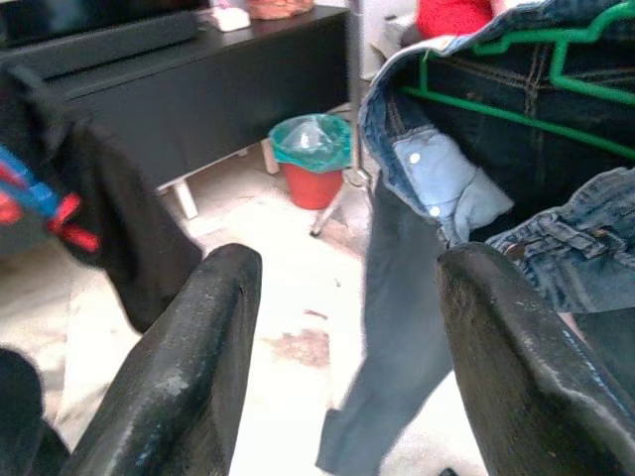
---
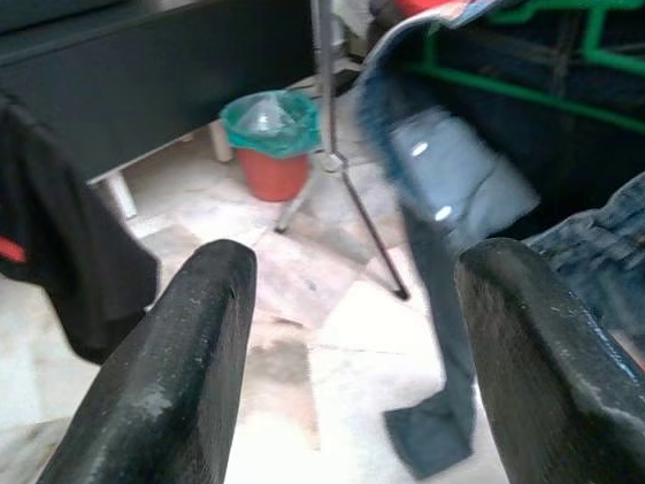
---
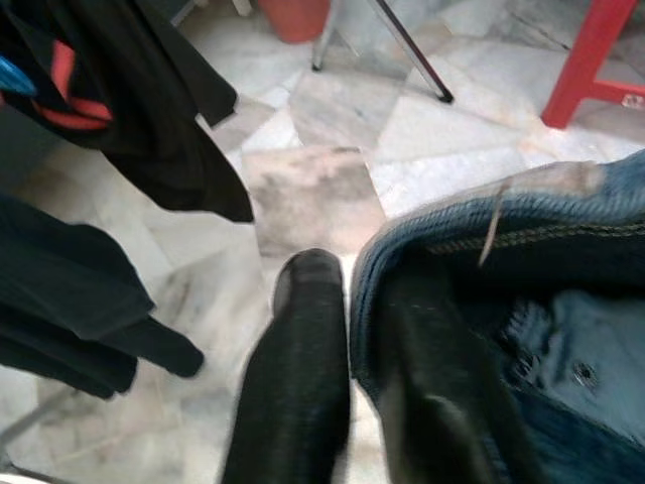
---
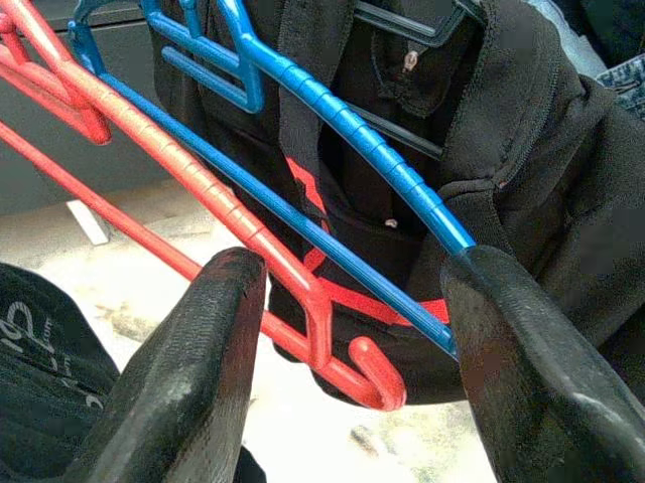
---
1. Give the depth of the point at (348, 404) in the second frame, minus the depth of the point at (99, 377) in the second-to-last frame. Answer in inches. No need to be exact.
10
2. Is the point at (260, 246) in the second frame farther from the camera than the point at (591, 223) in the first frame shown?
yes
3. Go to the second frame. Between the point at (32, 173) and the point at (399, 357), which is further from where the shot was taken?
point at (399, 357)
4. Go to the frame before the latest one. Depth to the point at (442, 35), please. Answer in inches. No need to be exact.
41
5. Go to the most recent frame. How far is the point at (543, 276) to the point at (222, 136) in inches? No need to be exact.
9
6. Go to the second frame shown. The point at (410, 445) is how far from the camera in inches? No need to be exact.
32
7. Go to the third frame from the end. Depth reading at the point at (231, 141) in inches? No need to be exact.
47
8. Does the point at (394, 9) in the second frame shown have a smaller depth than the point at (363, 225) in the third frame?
no
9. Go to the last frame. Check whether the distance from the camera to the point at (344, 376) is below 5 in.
no
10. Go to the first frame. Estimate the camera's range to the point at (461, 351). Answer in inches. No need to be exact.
3
